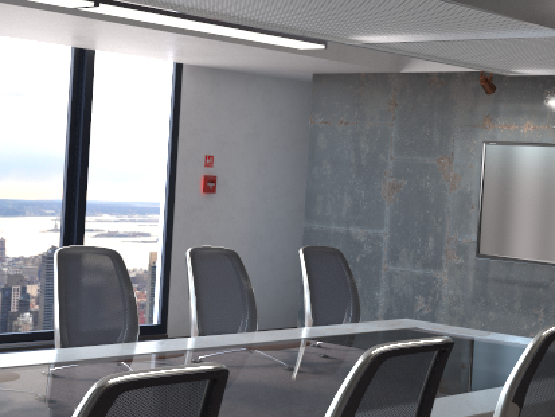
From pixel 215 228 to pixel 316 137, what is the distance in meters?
1.35

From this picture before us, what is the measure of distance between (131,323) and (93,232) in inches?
173

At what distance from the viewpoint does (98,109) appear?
1037 cm

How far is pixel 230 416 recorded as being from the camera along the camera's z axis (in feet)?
13.6

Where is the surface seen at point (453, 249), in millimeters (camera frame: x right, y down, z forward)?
(1480, 343, 10050)

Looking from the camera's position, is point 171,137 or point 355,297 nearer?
point 355,297

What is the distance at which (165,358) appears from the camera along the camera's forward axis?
5.31 m

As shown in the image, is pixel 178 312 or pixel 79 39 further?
pixel 178 312

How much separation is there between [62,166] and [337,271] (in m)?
3.68

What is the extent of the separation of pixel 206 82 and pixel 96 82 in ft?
4.32

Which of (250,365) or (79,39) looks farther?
(79,39)

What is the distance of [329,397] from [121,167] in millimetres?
6295

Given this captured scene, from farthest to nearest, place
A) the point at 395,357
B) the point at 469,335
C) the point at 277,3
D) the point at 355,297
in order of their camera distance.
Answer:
the point at 355,297
the point at 469,335
the point at 277,3
the point at 395,357

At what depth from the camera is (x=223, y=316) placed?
6.53m

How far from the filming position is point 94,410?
254 centimetres

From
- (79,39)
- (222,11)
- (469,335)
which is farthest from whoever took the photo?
(79,39)

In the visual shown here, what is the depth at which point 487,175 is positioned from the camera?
31.8 ft

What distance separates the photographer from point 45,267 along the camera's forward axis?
1013cm

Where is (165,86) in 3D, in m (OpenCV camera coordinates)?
(-1.03, -1.12, 10.94)

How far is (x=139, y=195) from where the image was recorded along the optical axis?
1079cm

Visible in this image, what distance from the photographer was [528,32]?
5504mm

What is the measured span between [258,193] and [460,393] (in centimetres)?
717

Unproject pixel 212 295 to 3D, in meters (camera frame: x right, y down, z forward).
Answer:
(-0.35, 0.47, 6.49)
